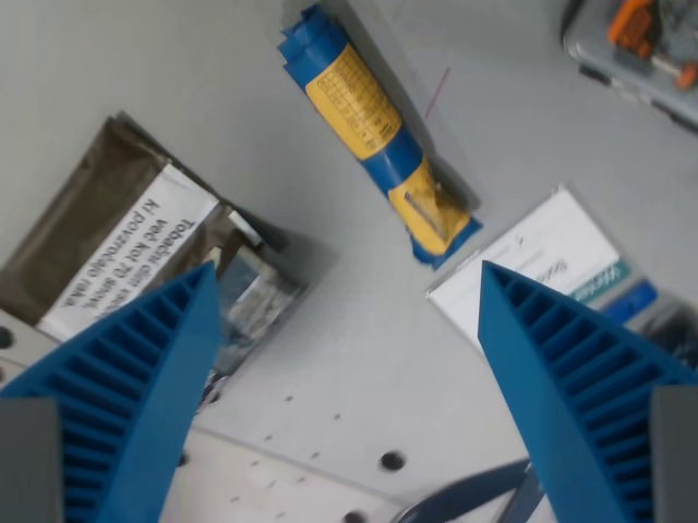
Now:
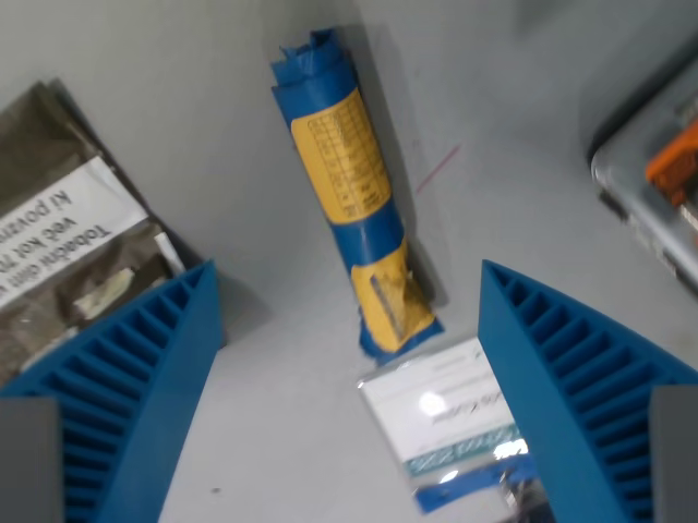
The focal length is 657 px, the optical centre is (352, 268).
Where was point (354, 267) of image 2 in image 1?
[390, 191]
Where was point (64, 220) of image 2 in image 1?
[158, 222]
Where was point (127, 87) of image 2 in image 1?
[174, 102]
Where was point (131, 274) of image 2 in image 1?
[219, 250]
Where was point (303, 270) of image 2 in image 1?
[352, 210]
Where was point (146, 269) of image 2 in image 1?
[229, 244]
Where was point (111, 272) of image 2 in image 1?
[204, 254]
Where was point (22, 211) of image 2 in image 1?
[124, 224]
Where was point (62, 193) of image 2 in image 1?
[150, 201]
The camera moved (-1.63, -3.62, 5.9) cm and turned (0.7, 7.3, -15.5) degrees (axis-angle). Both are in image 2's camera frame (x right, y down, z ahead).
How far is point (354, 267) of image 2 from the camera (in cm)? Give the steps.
In image 1: (390, 191)
Lens distortion: small
With the camera's turn undone = (390, 191) rotated by (-0.7, -7.3, 15.5) degrees = (325, 201)
Disparity in y = 201 - 267 = -66 px
Pixels from centre = 201 - 268 = -67 px
Depth = (focal length * move down - pixels from centre * move ahead) / disparity = (657 * (-3.62) - (-67) * 5.9) / (-66) = (-2378.34 - (-395.3)) / (-66) = -1983.04 / (-66) = 30.0 cm
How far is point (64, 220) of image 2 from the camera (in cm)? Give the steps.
In image 1: (158, 222)
Lens distortion: small
With the camera's turn undone = (158, 222) rotated by (-0.7, -7.3, 15.5) degrees = (84, 164)
Disparity in y = 164 - 220 = -56 px
Pixels from centre = 164 - 268 = -104 px
Depth = (focal length * move down - pixels from centre * move ahead) / disparity = (657 * (-3.62) - (-104) * 5.9) / (-56) = (-2378.34 - (-613.6)) / (-56) = -1764.74 / (-56) = 31.5 cm
